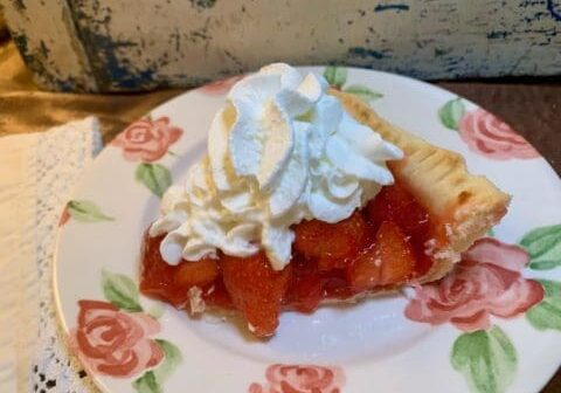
Q1. Judging from the image, how far is the slice of strawberry pie at (309, 205) from the pie crust at (437, 187)?
A1. 49 mm

Q2. Judging from the image, how far is the whipped cream swirl at (271, 170) from the strawberry filling at (311, 264)?
A2. 41 mm

Q3. Jaw opening for the slice of strawberry pie?
A3. 82 mm

Q4. The slice of strawberry pie — how long is it?
A4. 117 mm

Q5. To grasp the strawberry piece at (255, 290), what opening width is needed?
A5. 21 mm

Q6. Let me know the depth of the strawberry piece at (255, 290).
A6. 430 mm

